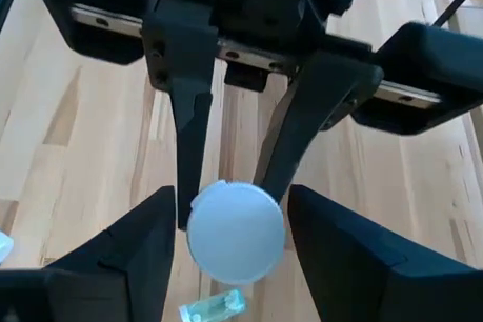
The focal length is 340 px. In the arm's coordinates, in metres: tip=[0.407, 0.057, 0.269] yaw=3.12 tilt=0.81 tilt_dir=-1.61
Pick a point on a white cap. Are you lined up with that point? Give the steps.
White cap: at (235, 224)
Spot straight below the gripper: (238, 198)
Error right in the picture ≈ -0.003 m
Error up in the picture ≈ -0.011 m
Picture right, in the arm's axes = (cos(yaw), sin(yaw)) = (cos(3.12), sin(3.12)) = (-1.000, 0.022)
Picture up, in the arm's axes = (-sin(yaw), cos(yaw)) = (-0.022, -1.000)
Move = error right · picture right + error up · picture up = -0.003 · (-1.000, 0.022) + (-0.011) · (-0.022, -1.000) = (0.003, 0.011) m
Goal = tip + move = (0.407, 0.057) + (0.003, 0.011) = (0.410, 0.068) m
Length of the move = √(0.003² + 0.011²) = 0.011 m
Lined up (within 0.02 m)? 0.011 < 0.02, so yes
